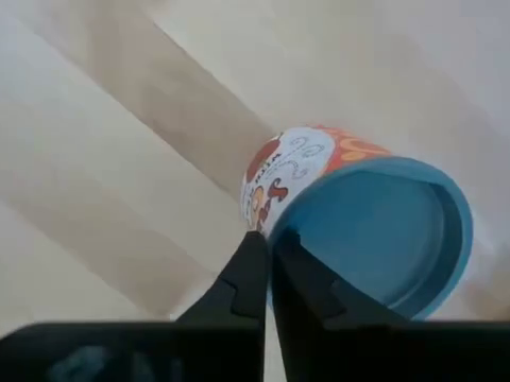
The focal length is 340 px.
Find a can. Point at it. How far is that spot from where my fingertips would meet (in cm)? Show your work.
Where the fingertips would meet: at (270, 247), depth ≈ 10.9 cm
Can: at (373, 207), depth ≈ 11.8 cm
Ahead = object depth − fingertip depth = 11.8 − 10.9 = 0.9 cm
Right of the fingertips ≈ 3.6 cm
Down from the fingertips ≈ -1.2 cm
Total distance = √(ahead² + right² + down²) = √(0.9² + 3.6² + (-1.2)²) = 3.9 cm
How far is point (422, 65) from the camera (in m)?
0.20
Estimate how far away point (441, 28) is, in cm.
19.9
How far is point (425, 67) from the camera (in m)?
0.20
